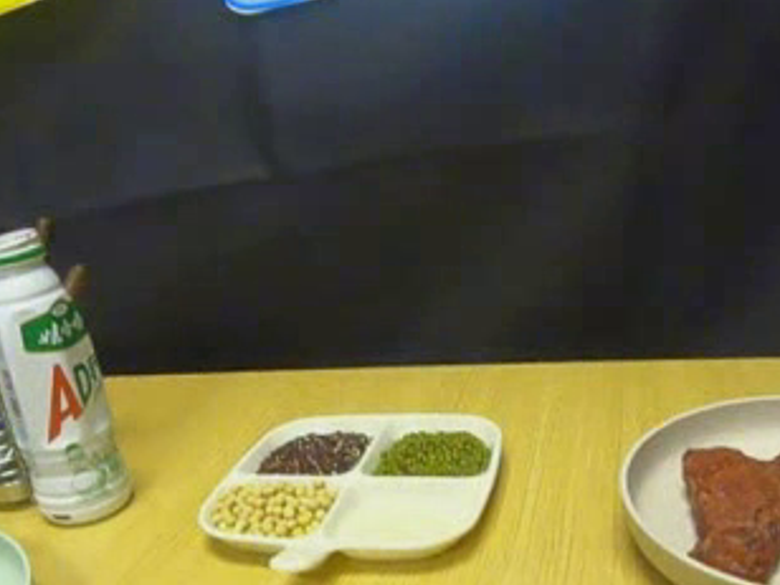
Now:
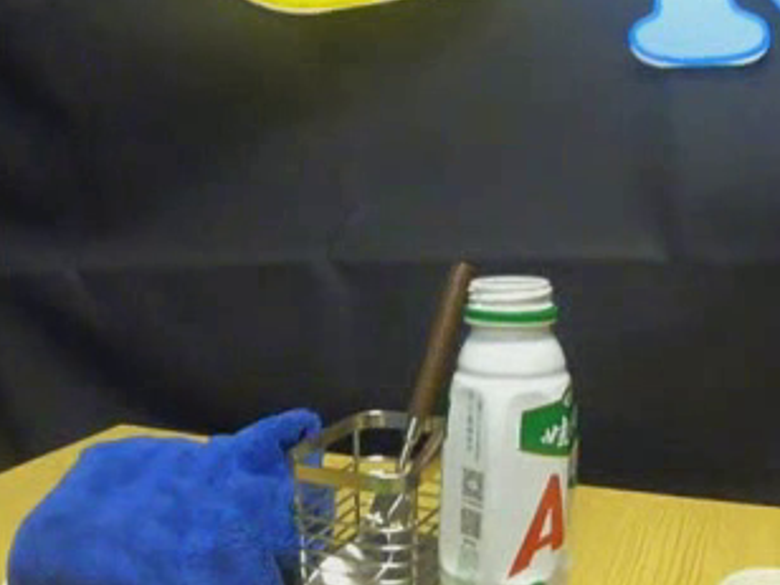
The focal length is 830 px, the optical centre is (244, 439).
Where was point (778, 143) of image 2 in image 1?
[354, 58]
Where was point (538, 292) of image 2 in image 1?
[26, 237]
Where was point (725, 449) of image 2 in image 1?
[362, 329]
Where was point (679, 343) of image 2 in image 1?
[301, 245]
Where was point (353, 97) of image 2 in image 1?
[18, 85]
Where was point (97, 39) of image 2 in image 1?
out of view
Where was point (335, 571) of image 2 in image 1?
out of view
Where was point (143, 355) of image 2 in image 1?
out of view
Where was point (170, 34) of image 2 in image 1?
out of view
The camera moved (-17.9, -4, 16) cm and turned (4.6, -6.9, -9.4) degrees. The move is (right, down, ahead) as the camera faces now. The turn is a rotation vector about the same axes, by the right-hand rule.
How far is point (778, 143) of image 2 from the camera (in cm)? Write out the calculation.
Same point in image 1: (354, 58)
Lens distortion: too large to triangulate
Depth by eye ≈ 51.3 cm
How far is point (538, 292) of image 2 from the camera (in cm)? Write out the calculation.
Same point in image 1: (26, 237)
Lens distortion: too large to triangulate
Depth by eye ≈ 33.4 cm
